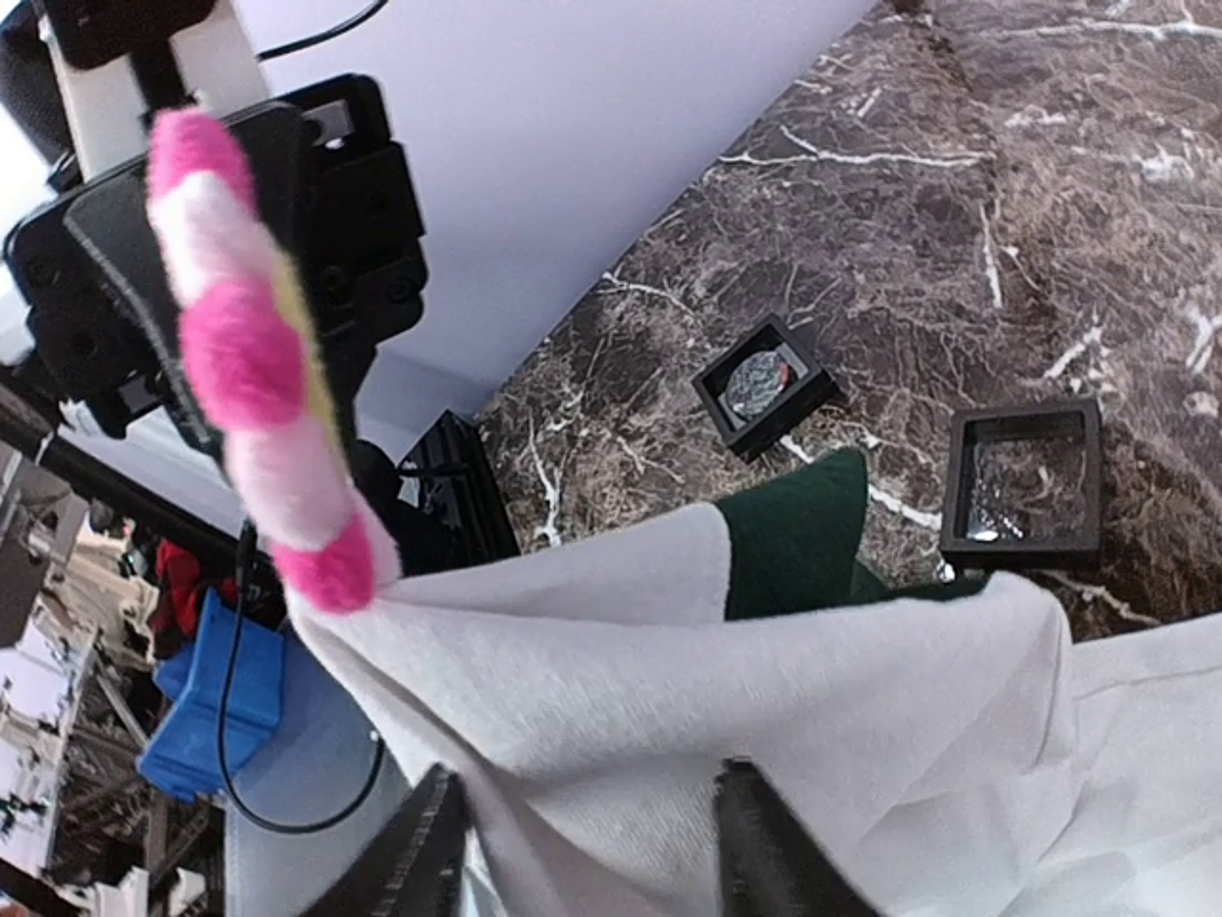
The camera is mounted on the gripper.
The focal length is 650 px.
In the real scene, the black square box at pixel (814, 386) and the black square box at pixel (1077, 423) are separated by 145 mm, point to point.
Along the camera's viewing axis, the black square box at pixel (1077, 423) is 225 mm out.
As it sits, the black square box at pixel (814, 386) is 19 mm tall.
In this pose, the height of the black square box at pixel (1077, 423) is 19 mm.
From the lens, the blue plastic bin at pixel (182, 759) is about 592 mm away.
